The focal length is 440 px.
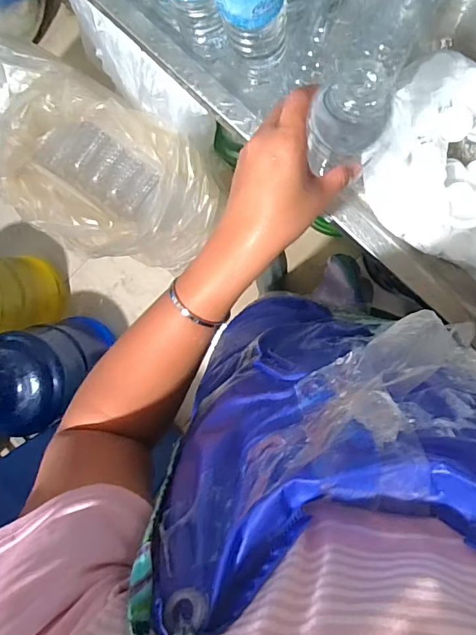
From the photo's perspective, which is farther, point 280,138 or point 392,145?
point 392,145

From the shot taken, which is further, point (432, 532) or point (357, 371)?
point (357, 371)

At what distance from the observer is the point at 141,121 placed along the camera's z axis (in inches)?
33.57

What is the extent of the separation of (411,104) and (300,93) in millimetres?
159

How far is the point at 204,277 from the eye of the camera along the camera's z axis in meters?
0.334

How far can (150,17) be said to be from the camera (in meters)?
0.471

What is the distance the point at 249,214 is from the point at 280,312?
297 mm

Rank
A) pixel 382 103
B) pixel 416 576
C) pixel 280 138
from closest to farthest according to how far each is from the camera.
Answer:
1. pixel 416 576
2. pixel 280 138
3. pixel 382 103

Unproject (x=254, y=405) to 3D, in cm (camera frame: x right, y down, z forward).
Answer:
(1.1, 5.2, 27.6)

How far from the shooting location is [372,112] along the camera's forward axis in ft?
1.310

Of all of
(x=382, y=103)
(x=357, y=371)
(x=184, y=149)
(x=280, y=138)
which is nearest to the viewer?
(x=357, y=371)

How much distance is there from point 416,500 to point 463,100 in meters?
0.393

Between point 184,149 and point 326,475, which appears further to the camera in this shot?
point 184,149

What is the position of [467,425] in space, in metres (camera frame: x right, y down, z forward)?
(0.114, 0.052, 0.221)

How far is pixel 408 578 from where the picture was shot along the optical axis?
0.177m

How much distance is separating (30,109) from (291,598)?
96.2 centimetres

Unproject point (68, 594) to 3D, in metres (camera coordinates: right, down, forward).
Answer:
(-0.071, 0.114, 0.204)

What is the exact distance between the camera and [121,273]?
4.690 ft

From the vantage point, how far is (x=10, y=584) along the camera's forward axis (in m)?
0.220

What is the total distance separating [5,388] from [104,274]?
48.4 centimetres

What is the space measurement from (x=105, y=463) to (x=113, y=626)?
0.149 meters

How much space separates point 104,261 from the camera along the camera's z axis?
140.9cm

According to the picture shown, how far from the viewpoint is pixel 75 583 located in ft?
0.681
